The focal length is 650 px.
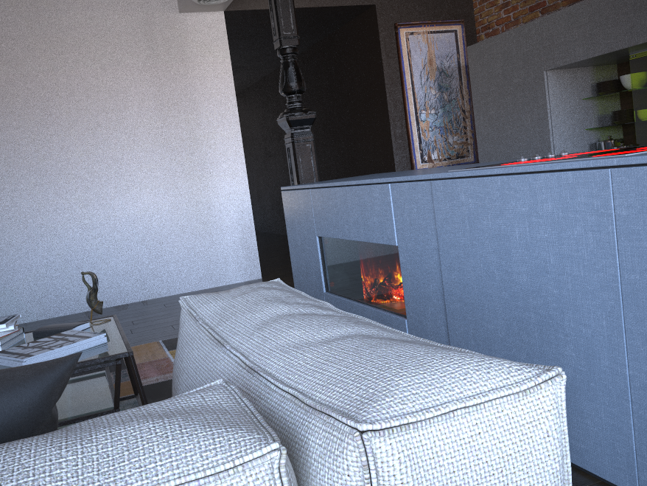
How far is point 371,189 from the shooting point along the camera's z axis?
2.70 metres

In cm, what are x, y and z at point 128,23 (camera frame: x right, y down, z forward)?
(-165, -185, 546)

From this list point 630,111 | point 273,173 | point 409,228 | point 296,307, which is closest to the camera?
point 296,307

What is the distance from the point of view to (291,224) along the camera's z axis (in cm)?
374

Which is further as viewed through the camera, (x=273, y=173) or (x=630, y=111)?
(x=273, y=173)

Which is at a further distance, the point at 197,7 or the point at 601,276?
the point at 197,7

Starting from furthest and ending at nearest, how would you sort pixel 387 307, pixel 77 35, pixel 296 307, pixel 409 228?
pixel 77 35 → pixel 387 307 → pixel 409 228 → pixel 296 307

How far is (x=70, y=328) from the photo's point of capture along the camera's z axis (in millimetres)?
2496

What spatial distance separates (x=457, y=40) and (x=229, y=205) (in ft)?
9.41

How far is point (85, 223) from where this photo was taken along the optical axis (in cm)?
542

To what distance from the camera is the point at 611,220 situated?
5.09 ft

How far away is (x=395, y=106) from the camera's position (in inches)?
253

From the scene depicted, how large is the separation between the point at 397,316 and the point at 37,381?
196 cm

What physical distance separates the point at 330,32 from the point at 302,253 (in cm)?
439

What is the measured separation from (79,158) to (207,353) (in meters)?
4.66

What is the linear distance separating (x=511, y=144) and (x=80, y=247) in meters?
3.68

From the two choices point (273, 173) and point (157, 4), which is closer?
point (157, 4)

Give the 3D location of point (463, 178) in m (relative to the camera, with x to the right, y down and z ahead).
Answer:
(0.45, -0.21, 2.10)

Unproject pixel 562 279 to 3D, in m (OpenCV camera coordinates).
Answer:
(0.63, 0.09, 1.74)

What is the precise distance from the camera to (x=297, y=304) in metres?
1.26

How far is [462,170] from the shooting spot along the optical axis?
215 centimetres

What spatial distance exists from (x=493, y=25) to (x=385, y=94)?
1273 millimetres

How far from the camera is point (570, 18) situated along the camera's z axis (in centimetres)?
460
